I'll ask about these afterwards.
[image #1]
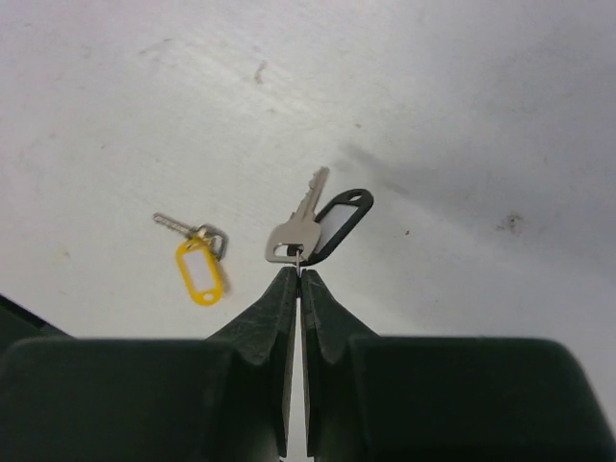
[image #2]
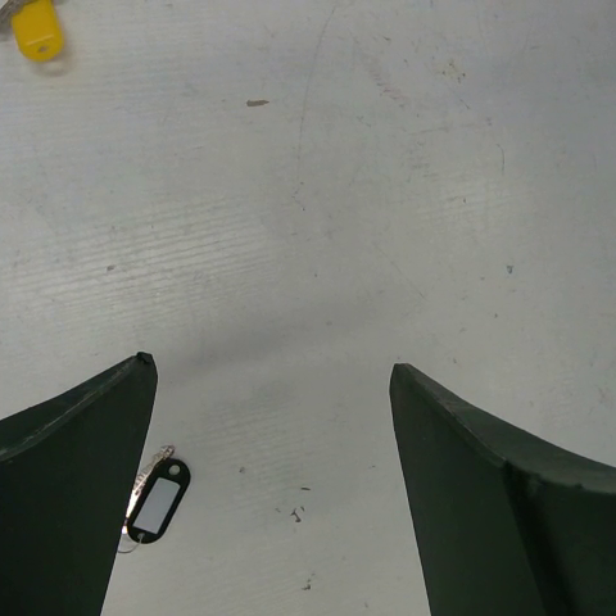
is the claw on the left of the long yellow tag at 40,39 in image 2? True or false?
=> False
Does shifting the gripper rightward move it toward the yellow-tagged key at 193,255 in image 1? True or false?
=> False
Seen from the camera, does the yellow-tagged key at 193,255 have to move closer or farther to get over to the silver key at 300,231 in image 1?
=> Closer
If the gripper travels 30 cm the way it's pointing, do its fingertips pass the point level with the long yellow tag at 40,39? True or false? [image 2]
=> True
